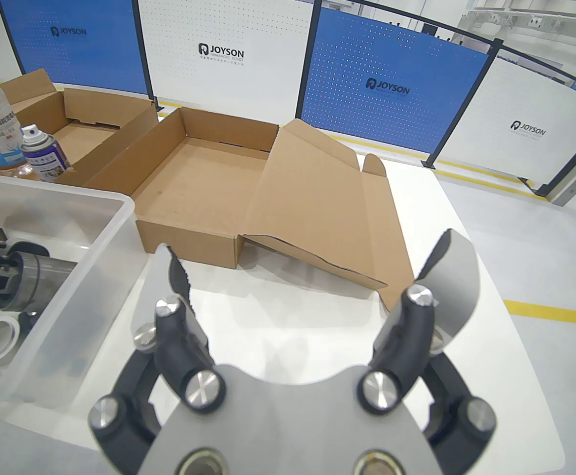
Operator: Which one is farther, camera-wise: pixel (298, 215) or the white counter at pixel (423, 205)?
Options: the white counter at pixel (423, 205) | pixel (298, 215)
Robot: the white counter at pixel (423, 205)
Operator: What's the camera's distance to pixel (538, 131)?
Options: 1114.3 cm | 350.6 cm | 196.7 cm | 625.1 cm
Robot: 196.7 cm
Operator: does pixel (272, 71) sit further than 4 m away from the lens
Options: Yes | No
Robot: No
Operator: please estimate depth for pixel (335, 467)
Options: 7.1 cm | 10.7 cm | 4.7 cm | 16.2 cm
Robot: 4.7 cm
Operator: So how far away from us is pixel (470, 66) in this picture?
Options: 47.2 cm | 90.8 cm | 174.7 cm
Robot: 174.7 cm
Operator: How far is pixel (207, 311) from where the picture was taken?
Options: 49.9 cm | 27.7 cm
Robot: 27.7 cm
